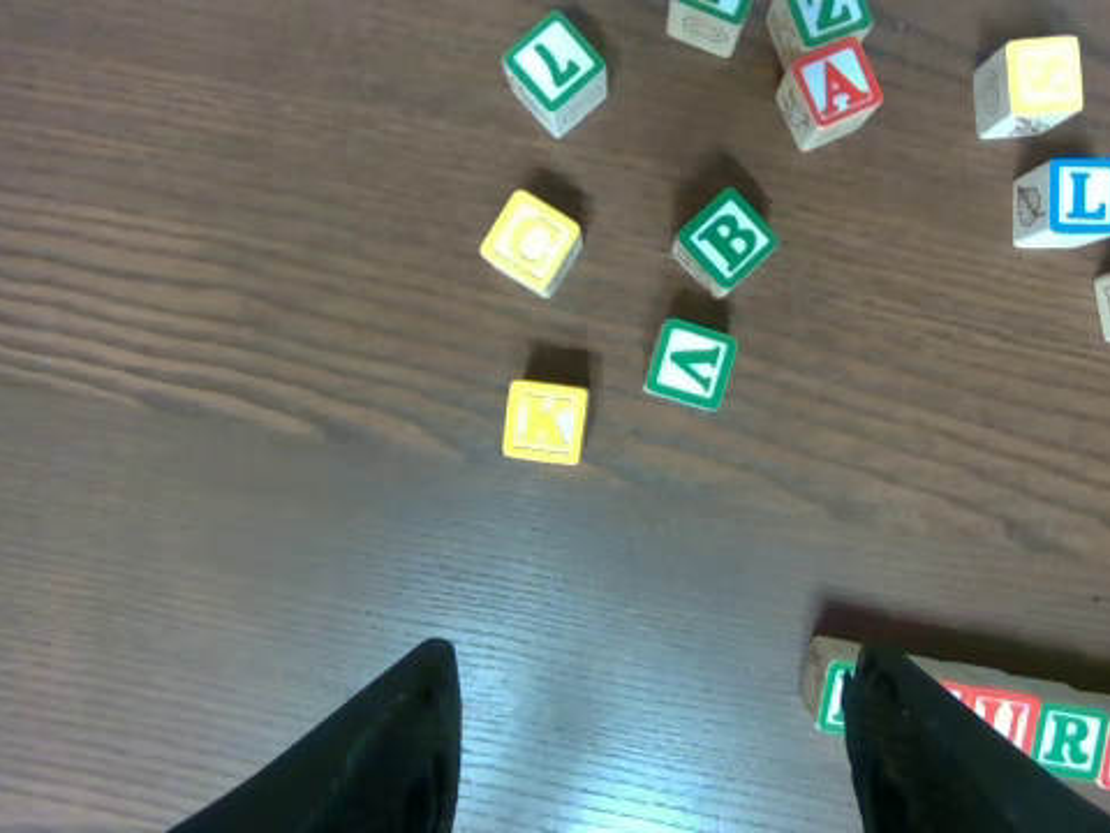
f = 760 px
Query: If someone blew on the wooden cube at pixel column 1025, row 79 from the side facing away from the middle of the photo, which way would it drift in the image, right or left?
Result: Left.
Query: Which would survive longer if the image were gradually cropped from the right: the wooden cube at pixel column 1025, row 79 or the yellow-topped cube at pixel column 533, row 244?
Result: The yellow-topped cube.
